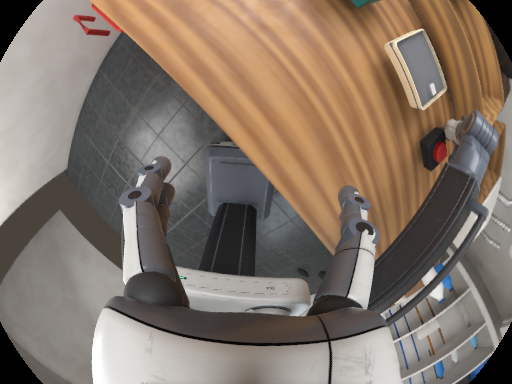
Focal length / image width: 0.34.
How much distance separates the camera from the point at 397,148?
333mm

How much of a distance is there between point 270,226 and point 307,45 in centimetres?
154.6

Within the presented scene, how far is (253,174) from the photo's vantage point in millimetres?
1091

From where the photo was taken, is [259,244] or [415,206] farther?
[259,244]

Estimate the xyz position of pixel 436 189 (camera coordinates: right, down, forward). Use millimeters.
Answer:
(278, -4, 162)

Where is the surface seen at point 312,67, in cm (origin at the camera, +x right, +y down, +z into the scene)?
(11.0, -24.2, 26.3)

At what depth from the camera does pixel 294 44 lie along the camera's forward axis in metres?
0.240

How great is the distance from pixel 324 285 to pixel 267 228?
1648 mm

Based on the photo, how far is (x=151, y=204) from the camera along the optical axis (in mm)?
69

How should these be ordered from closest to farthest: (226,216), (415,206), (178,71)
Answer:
(178,71) → (415,206) → (226,216)

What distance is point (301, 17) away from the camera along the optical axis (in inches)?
8.07

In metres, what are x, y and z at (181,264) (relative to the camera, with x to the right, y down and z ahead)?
(-1.022, 0.995, 2.080)

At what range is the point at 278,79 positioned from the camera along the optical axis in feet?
0.922

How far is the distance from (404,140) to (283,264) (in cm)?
195.3

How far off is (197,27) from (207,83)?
13.3cm

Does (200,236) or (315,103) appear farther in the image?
(200,236)

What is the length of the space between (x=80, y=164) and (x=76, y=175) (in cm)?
26.5

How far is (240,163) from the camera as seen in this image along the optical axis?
1.052 meters

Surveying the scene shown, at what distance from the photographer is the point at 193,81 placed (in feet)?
0.925

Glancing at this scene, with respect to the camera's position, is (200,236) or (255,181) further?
(200,236)

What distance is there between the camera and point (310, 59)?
0.255 m

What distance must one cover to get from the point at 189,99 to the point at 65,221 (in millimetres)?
3472

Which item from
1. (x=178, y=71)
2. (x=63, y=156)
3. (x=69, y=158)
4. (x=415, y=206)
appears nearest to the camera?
(x=178, y=71)
